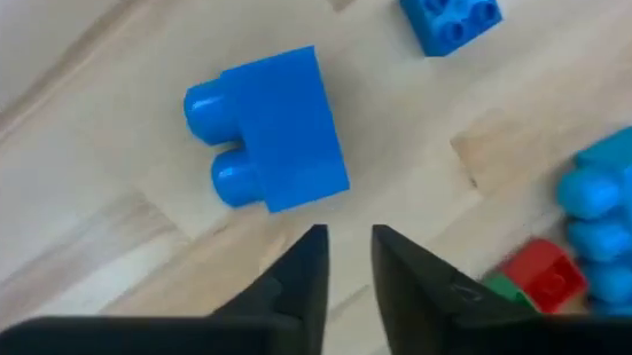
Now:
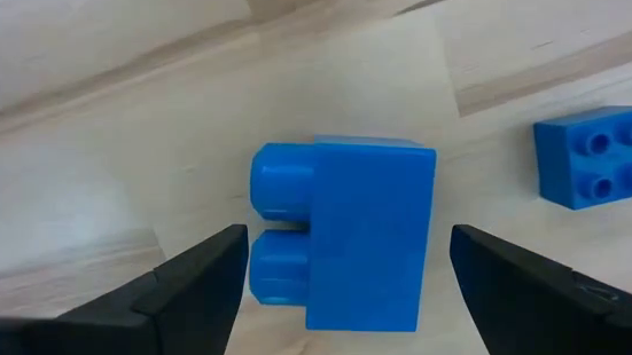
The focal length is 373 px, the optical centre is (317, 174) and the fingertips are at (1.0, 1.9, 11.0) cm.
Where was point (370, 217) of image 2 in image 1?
[283, 115]
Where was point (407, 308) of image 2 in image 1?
[335, 170]
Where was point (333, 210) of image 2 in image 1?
[254, 120]
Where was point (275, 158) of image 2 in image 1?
[199, 98]
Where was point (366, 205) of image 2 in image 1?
[276, 107]
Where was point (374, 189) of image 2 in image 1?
[277, 93]
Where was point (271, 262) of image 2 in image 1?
[229, 177]
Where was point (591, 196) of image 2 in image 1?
[450, 41]
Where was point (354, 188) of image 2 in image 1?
[263, 98]
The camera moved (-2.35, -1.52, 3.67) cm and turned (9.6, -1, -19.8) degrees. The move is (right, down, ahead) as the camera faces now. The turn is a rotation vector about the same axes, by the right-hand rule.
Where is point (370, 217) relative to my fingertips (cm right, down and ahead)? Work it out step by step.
In image 1: (283, 115)
Lens distortion: small
With the camera's turn undone = (283, 115) rotated by (-9.6, 1, 19.8) degrees = (301, 170)
Parallax in x = 301 - 370 = -69 px
Pixels from centre = 301 - 317 = -16 px
Depth = (focal length * move right - pixels from centre * move ahead) / parallax = (373 * (-2.35) - (-16) * 3.67) / (-69) = (-876.55 - (-58.72)) / (-69) = -817.83 / (-69) = 11.9 cm
Right of the camera = (x - centre x) * depth / focal length = (370 - 317) * 11.9 / 373 = 1.7 cm
Down from the camera = (y - centre y) * depth / focal length = (217 - 174) * 11.9 / 373 = 1.4 cm
From the fingertips = (right, down, depth) - fingertips = (1.7, 1.4, 11.9) - (1.0, 1.9, 11.0) = (0.7, -0.5, 0.9) cm
Would the fingertips close on that exact spot? maybe
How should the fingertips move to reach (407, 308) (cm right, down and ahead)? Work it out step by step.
In image 1: (335, 170)
Lens distortion: small
With the camera's turn undone = (335, 170) rotated by (-9.6, 1, 19.8) degrees = (331, 239)
Parallax in x = 331 - 407 = -76 px
Pixels from centre = 331 - 317 = 14 px
Depth = (focal length * move right - pixels from centre * move ahead) / parallax = (373 * (-2.35) - 14 * 3.67) / (-76) = (-876.55 - 51.38) / (-76) = -927.93 / (-76) = 12.2 cm
Right of the camera = (x - centre x) * depth / focal length = (407 - 317) * 12.2 / 373 = 2.9 cm
Down from the camera = (y - centre y) * depth / focal length = (308 - 174) * 12.2 / 373 = 4.4 cm
From the fingertips = (right, down, depth) - fingertips = (2.9, 4.4, 12.2) - (1.0, 1.9, 11.0) = (1.9, 2.5, 1.2) cm
Would the fingertips close on that exact spot? no
